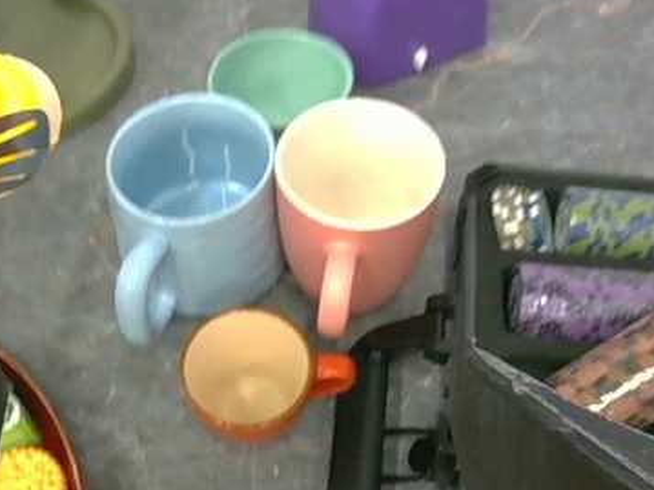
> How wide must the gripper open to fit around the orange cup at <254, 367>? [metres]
about 0.065 meters
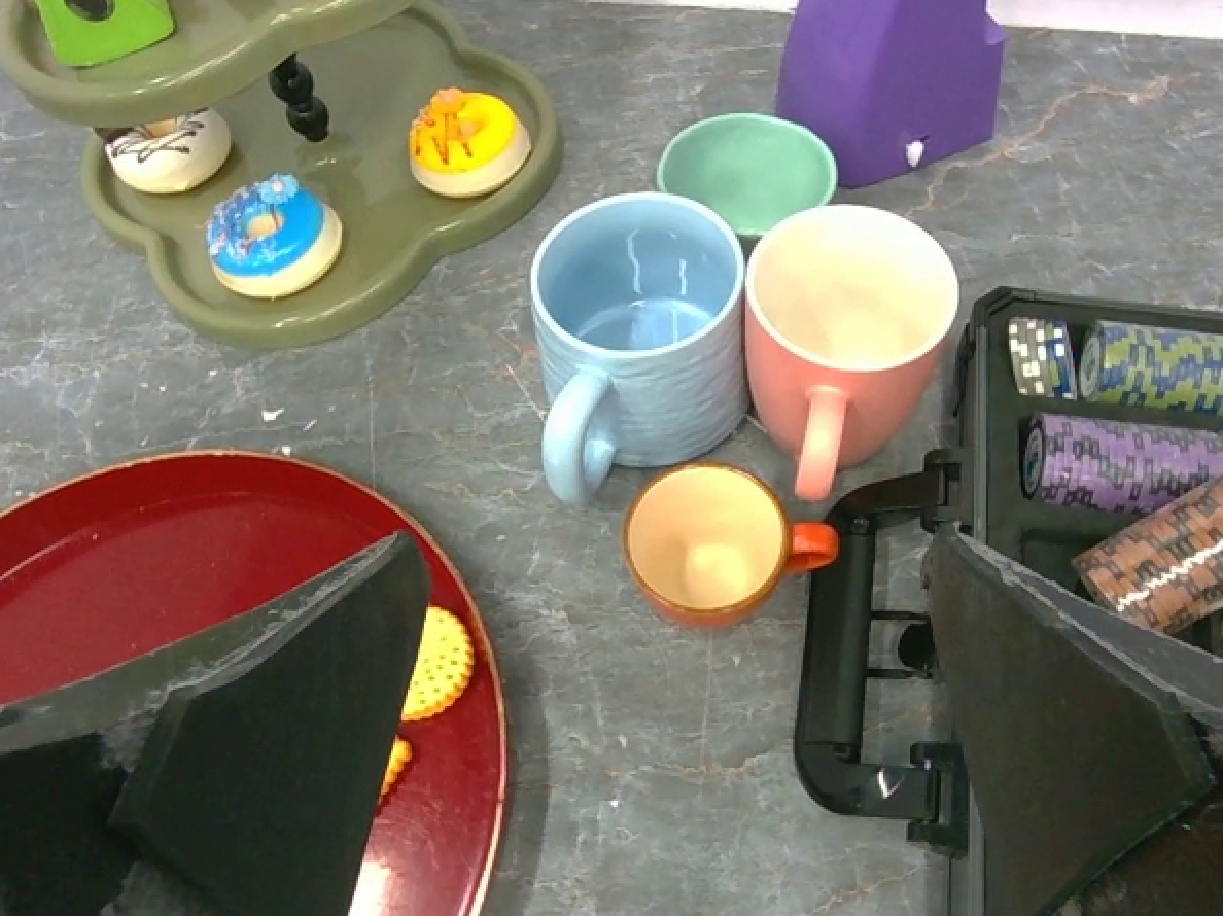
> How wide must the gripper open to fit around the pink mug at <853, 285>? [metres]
about 0.075 meters
